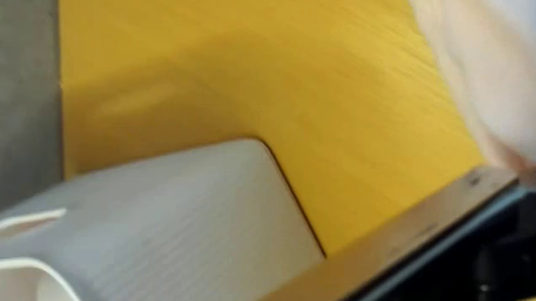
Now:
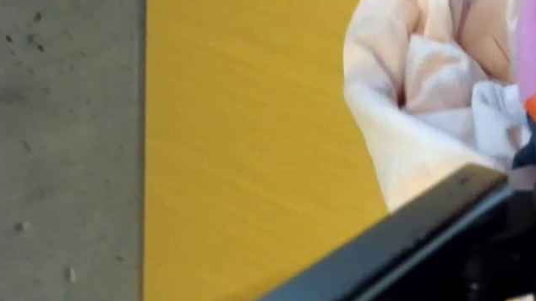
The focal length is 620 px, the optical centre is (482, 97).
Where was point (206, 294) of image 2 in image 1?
[133, 56]
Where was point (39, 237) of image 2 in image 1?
out of view
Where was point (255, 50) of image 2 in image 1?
out of view
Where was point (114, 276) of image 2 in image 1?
[19, 16]
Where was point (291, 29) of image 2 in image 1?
out of view
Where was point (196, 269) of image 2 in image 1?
[121, 23]
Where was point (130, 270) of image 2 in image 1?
[42, 14]
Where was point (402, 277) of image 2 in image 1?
on the gripper
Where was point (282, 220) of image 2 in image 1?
out of view
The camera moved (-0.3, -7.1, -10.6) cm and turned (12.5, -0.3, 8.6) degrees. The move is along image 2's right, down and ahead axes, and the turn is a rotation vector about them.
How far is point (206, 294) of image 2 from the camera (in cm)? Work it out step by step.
Match in image 1: (133, 56)
Lens distortion: small
Without the rotation = (133, 56) rotated by (-12.5, 0.3, -8.6) degrees = (139, 245)
Disparity in x = 139 - 206 = -67 px
Pixels from centre = 139 - 482 = -343 px
Depth = (focal length × move right - pixels from centre × move ahead) / disparity = (620 × (-0.3) - (-343) × (-10.6)) / (-67) = (-186 - 3635.8) / (-67) = -3821.8 / (-67) = 57.0 cm
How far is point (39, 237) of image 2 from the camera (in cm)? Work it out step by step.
Match in image 1: out of view, so can't triangulate
Depth ≈ 48.7 cm
